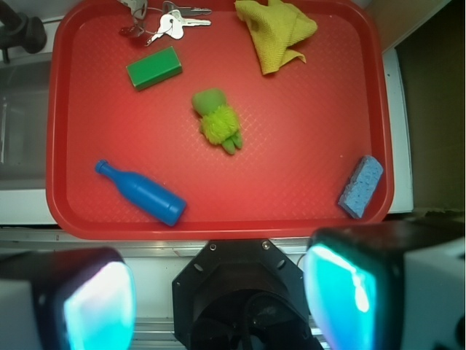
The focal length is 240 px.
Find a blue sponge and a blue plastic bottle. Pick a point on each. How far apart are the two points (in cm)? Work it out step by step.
Blue sponge: at (362, 186), depth ≈ 27.0 cm
Blue plastic bottle: at (142, 192), depth ≈ 25.9 cm
Gap in the image plane ≈ 24.7 cm
Depth gap = 27.0 − 25.9 = 1.1 cm
Distance = √(gap in the image plane² + depth gap²) = √(24.7² + 1.1²) = 24.7 cm
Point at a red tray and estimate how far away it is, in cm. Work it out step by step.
Pixel: (66, 146)
Edge pixels: (48, 119), (388, 119)
Size in the image = 388 − 48 = 340 px
Real size ≈ 40.6 cm
Depth = focal length × real size ÷ size in the image = 240 × 40.6 ÷ 340 = 28.7 cm
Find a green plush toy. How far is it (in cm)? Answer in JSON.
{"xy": [217, 120], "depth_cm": 25.8}
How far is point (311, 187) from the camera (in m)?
0.288
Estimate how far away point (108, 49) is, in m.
0.292
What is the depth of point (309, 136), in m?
0.291
